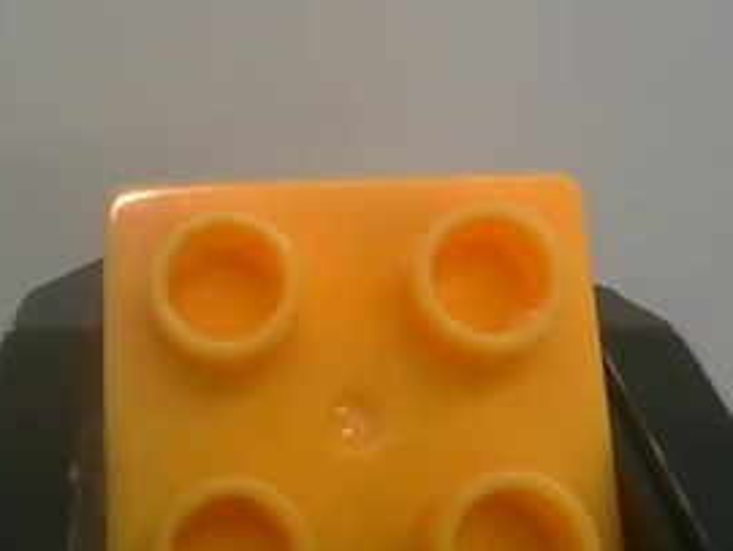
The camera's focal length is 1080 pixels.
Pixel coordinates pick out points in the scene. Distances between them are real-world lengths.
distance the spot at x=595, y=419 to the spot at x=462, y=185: 1.7 centimeters
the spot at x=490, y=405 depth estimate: 7.2 centimeters
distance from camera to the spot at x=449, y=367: 7.2 centimeters
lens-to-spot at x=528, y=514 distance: 7.0 centimeters
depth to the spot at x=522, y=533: 7.0 centimeters
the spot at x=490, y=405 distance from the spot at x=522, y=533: 0.8 centimeters
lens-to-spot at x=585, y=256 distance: 7.5 centimeters
